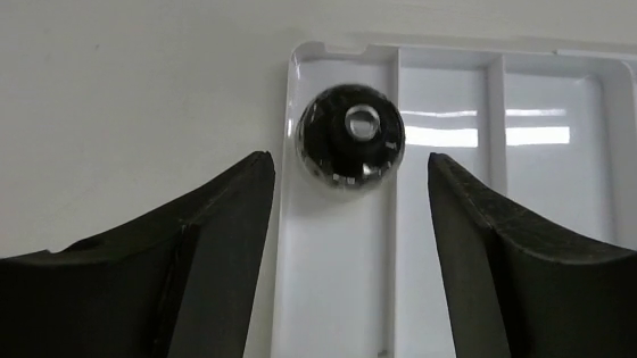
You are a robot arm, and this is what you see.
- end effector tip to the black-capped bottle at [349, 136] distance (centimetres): 7
